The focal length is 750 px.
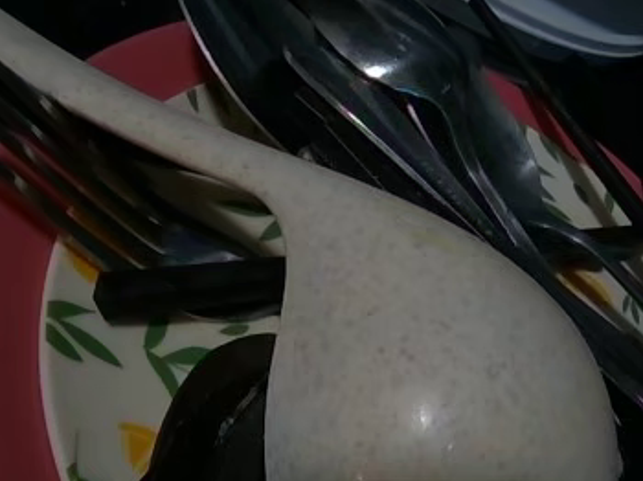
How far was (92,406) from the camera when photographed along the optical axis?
0.127 m

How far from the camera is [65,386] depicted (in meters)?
0.127

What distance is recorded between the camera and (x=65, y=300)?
0.449 ft

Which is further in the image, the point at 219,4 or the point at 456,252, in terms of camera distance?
the point at 219,4

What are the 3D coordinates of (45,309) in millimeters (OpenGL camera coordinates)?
(-46, -12, -134)

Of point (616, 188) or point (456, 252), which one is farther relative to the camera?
point (616, 188)

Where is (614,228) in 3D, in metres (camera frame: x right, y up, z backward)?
(0.081, 0.004, -0.199)

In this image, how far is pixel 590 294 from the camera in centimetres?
18.1

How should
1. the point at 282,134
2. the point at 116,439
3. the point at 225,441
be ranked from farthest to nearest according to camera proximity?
the point at 282,134 → the point at 116,439 → the point at 225,441

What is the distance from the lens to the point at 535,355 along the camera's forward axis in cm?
8.7

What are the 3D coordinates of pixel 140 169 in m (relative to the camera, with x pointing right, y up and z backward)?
(-0.036, 0.014, -0.158)

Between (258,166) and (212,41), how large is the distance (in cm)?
4.3

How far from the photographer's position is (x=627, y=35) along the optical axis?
336 millimetres

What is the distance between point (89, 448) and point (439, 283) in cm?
6.5

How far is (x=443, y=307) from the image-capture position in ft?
0.291

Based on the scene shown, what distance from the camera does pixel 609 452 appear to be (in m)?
0.089

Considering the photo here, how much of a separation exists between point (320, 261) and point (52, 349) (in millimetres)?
56

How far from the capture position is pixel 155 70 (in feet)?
0.604

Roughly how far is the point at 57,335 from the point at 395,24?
10.3 cm

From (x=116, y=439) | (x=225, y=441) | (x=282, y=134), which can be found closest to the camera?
(x=225, y=441)

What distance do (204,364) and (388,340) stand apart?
0.080ft

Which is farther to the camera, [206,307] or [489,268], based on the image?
[206,307]
